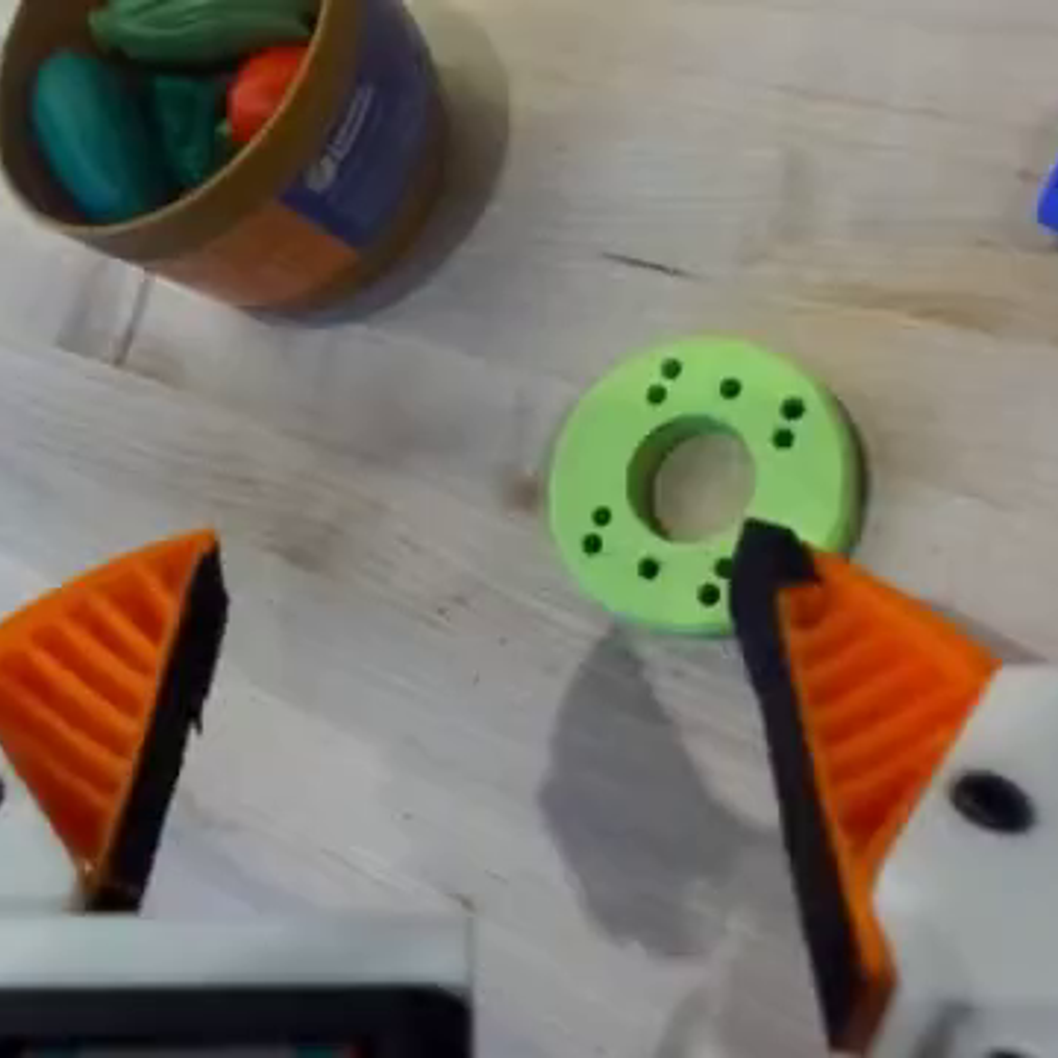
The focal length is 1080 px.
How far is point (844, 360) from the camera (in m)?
0.32
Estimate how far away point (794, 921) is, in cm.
29.1
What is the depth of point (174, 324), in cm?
44.2
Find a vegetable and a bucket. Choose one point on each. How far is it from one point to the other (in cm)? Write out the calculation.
Vegetable: pixel (95, 133), depth ≈ 33.9 cm
Bucket: pixel (304, 218), depth ≈ 34.1 cm
Difference across the image ≈ 7.1 cm
Depth difference = 34.1 − 33.9 = 0.2 cm
Total distance = √(difference across the image² + depth difference²) = √(7.1² + 0.2²) = 7.1 cm
